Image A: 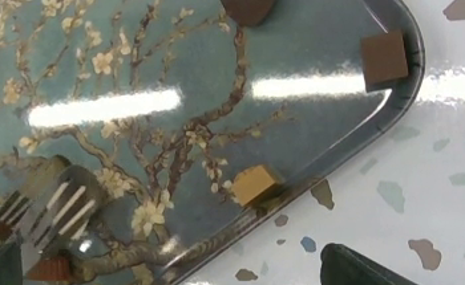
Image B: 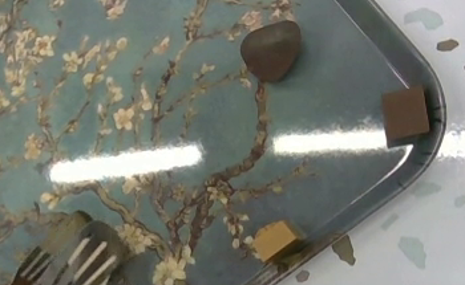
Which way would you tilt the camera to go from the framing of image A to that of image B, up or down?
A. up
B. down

A. up

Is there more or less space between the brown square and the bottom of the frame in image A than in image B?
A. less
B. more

B. more

